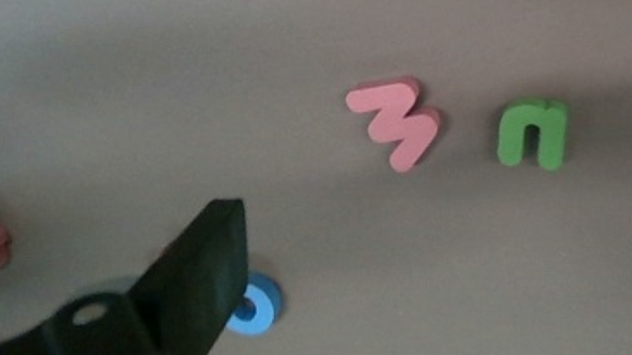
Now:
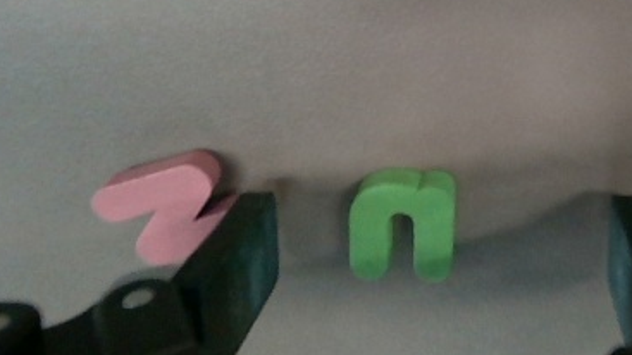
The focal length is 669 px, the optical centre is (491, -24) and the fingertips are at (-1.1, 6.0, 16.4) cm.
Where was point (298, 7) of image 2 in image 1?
out of view
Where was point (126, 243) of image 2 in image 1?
[360, 129]
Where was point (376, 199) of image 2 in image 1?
[517, 114]
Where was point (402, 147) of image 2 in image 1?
[535, 82]
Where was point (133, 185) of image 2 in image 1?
[369, 92]
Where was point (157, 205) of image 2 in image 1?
[382, 106]
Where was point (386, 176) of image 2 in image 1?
[524, 101]
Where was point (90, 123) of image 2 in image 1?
[343, 55]
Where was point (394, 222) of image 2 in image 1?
[527, 129]
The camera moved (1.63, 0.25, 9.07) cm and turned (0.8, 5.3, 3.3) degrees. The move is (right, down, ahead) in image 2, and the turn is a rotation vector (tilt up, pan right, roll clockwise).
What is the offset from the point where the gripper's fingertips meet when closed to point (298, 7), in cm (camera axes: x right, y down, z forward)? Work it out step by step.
Match in image 1: out of view, so can't triangulate
Depth ≈ 14.5 cm
Right of the camera = (x - centre x) × depth / focal length = (298 - 491) × 14.5 / 669 = -4.2 cm
Down from the camera = (y - centre y) × depth / focal length = (7 - (-24)) × 14.5 / 669 = 0.7 cm
Offset = (right, down, depth) - fingertips = (-4.2, 0.7, 14.5) - (-1.1, 6.0, 16.4) = (-3.1, -5.3, -1.9) cm
Between the fingers? no
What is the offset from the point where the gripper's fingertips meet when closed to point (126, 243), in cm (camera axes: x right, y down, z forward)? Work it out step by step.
Match in image 1: (360, 129)
Lens distortion: small
Corrected for the turn = (360, 129) rotated by (-0.8, -5.3, -3.3) degrees = (303, 152)
Disparity in x = 303 - 126 = 177 px
Pixels from centre = 303 - 491 = -188 px
Depth = (focal length × move right - pixels from centre × move ahead) / disparity = (669 × 1.63 - (-188) × 9.07) / 177 = (1090.47 - (-1705.16)) / 177 = 2795.63 / 177 = 15.8 cm
Right of the camera = (x - centre x) × depth / focal length = (126 - 491) × 15.8 / 669 = -8.6 cm
Down from the camera = (y - centre y) × depth / focal length = (243 - (-24)) × 15.8 / 669 = 6.3 cm
Offset = (right, down, depth) - fingertips = (-8.6, 6.3, 15.8) - (-1.1, 6.0, 16.4) = (-7.5, 0.3, -0.6) cm
Between the fingers? no
